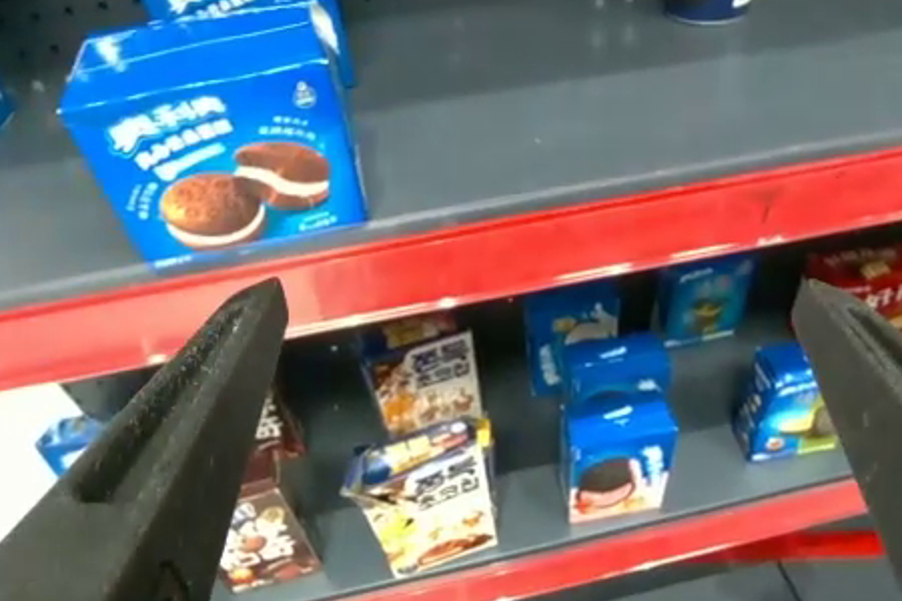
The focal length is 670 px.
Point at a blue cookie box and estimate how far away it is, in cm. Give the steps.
Pixel: (229, 77)
Edge pixels: (91, 162), (342, 102)
Size in pixels = √((342 − 91)² + (162 − 102)²) = 258 px
True size ≈ 10.6 cm
Distance from the camera = focal length × true size / size in pixels = 670 × 10.6 / 258 = 27.5 cm
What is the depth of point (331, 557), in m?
0.669
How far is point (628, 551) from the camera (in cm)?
66.3
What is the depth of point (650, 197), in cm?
33.5
